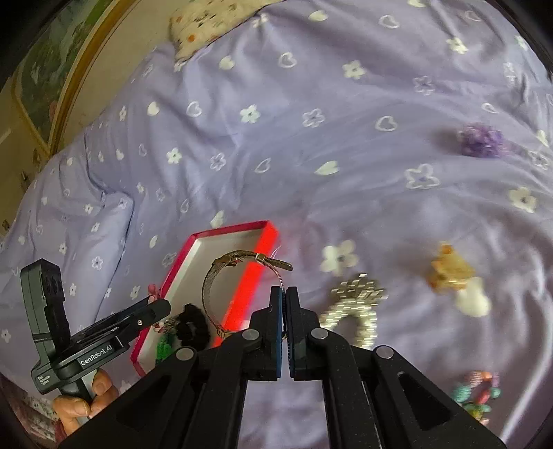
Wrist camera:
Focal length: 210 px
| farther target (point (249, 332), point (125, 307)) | point (125, 307) |
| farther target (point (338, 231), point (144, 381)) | point (338, 231) |
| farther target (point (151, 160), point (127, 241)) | point (127, 241) |
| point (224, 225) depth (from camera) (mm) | 402 |
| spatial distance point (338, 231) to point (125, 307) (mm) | 525 |
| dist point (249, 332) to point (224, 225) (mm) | 342 |
